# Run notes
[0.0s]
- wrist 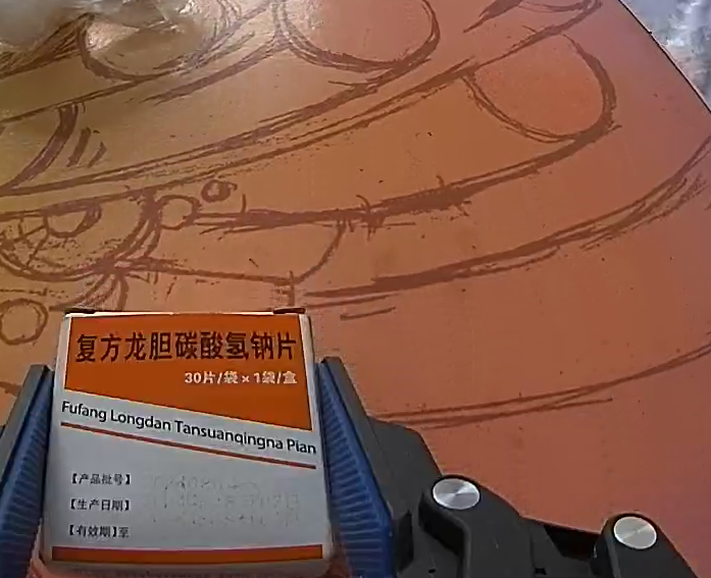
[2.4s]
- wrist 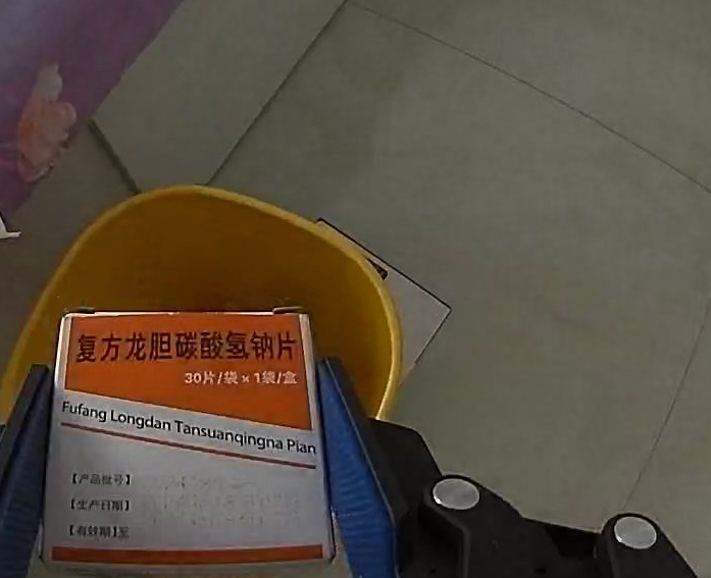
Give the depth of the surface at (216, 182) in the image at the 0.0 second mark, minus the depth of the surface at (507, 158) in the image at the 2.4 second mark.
-625 mm

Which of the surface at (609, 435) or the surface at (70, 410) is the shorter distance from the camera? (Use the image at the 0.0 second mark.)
The surface at (70, 410)

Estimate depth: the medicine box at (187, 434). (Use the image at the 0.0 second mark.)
103 mm

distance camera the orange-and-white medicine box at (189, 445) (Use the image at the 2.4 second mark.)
102 mm

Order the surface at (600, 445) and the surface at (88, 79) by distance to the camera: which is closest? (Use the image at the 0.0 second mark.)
The surface at (600, 445)

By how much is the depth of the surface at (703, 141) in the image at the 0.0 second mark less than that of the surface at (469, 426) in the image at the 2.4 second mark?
498 mm

